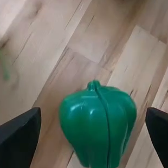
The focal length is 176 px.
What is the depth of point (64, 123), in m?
0.106
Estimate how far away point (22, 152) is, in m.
0.080
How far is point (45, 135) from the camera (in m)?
0.130
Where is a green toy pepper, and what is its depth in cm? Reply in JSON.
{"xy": [97, 125], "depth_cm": 9.7}
